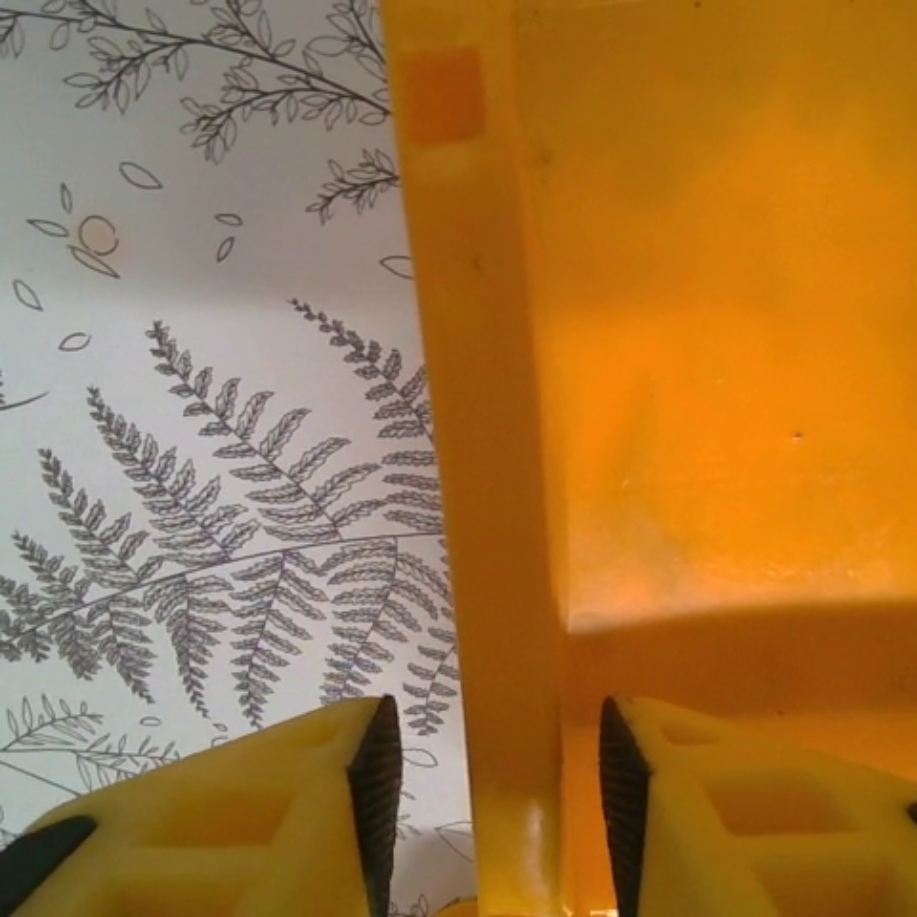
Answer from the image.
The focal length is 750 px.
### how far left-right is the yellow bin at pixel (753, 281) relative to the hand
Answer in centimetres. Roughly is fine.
Right 5 cm

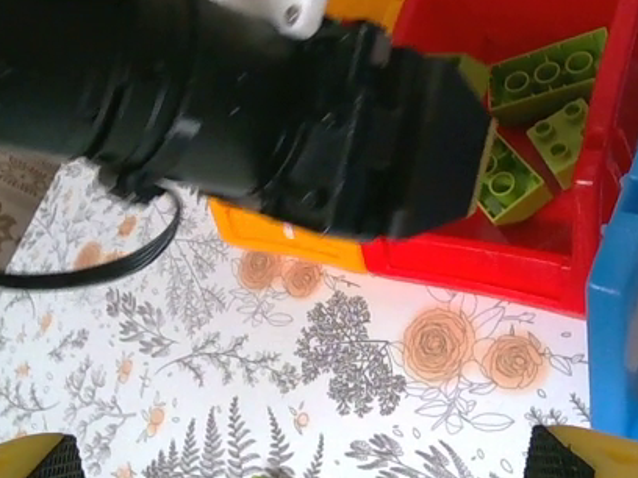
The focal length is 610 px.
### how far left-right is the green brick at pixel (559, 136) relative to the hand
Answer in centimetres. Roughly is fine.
Right 13 cm

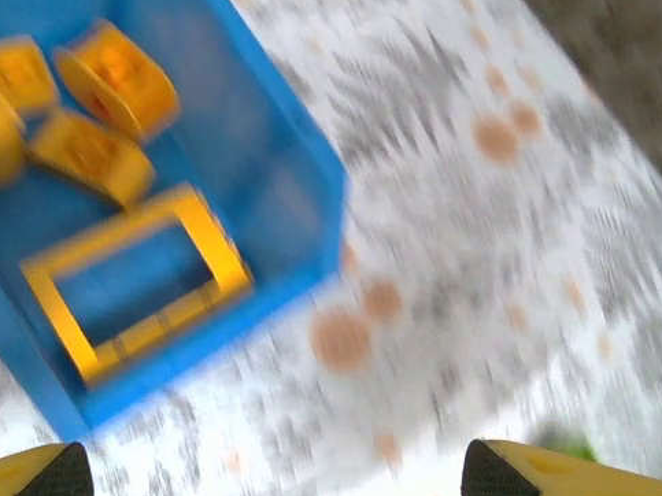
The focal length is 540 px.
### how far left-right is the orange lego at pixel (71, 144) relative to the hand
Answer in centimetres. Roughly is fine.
Left 11 cm

